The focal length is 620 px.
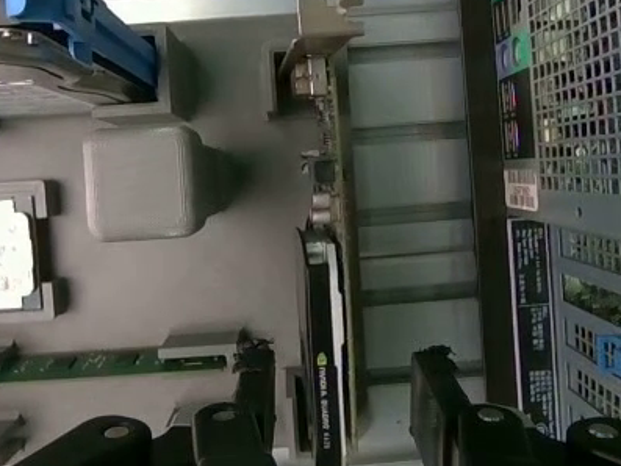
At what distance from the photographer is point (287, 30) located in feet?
0.954

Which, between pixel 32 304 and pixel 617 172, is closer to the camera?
pixel 617 172

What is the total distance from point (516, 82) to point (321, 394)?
0.152 meters

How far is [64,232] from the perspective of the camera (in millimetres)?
295

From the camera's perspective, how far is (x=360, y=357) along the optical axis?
30.6cm

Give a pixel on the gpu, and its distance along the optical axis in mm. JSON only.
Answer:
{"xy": [327, 341], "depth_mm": 225}

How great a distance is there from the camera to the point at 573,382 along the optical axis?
0.282m

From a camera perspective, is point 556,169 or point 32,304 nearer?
point 556,169

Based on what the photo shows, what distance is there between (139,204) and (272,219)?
0.145 m

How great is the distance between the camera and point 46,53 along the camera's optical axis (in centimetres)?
16.1

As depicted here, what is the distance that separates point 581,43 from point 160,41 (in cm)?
16.1

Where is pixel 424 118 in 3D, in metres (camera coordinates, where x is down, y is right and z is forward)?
(-0.056, 0.056, 0.298)

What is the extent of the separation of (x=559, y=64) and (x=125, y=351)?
8.94 inches

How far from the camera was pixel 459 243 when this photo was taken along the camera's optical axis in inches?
11.97

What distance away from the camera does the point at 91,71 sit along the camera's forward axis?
0.627 feet

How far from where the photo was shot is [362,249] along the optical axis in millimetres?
306

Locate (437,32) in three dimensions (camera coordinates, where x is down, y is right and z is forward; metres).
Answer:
(-0.098, 0.062, 0.293)

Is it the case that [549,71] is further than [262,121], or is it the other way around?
[262,121]
